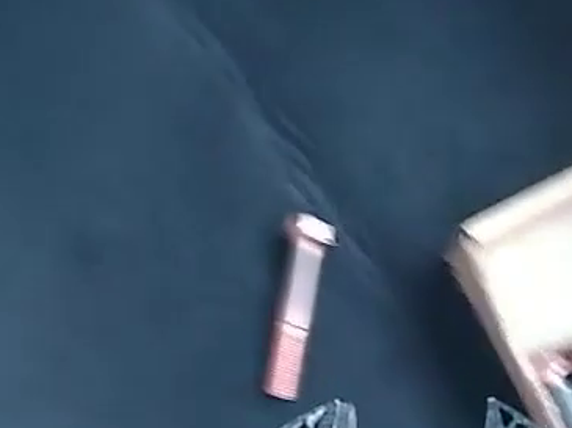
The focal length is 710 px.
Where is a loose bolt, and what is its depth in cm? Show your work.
Location: (290, 330)
Edges: (287, 398), (312, 215)
Span in pixels = sqrt((312 - 287)^2 + (398 - 215)^2) = 185 px
Actual span ≈ 8.1 cm
Depth = focal length * actual span / span in pixels = 710 * 8.1 / 185 = 31.1 cm
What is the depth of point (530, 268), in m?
0.32
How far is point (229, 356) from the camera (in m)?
0.30
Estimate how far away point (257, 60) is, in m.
0.32
